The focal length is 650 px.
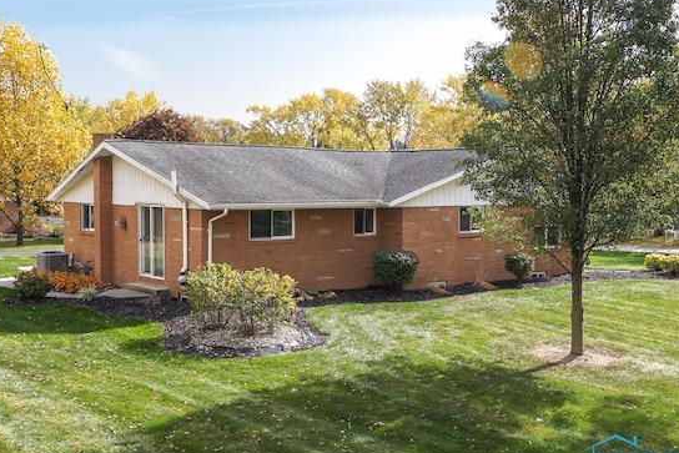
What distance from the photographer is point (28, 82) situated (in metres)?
32.1

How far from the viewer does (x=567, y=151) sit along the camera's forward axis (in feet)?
38.1

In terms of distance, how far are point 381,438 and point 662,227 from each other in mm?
7032

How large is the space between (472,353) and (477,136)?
167 inches

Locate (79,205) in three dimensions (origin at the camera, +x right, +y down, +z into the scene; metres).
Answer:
(-8.92, -0.73, 22.26)

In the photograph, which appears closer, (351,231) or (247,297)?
(247,297)

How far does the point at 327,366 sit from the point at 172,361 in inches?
115

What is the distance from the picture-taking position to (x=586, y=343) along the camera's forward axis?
13.7 metres

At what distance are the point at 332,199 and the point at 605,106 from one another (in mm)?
9134

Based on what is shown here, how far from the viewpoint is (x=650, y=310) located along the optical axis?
17.3 metres

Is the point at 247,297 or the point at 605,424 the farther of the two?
the point at 247,297

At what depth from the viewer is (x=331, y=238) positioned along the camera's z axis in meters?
19.3

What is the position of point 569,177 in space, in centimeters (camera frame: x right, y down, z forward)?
(406, -86, 1166)

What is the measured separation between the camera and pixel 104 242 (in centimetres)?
2012

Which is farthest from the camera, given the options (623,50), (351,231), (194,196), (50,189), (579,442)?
(50,189)

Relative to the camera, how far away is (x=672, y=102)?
11.0m

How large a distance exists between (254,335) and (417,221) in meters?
8.04

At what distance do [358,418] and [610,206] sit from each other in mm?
6002

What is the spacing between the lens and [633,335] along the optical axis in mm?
14570

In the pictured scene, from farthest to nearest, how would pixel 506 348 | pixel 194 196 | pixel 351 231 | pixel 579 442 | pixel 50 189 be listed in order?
pixel 50 189
pixel 351 231
pixel 194 196
pixel 506 348
pixel 579 442

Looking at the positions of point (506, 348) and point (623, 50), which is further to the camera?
point (506, 348)

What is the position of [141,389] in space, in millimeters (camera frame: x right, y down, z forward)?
(-3189, 2635, 10479)

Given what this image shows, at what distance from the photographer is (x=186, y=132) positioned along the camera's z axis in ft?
136
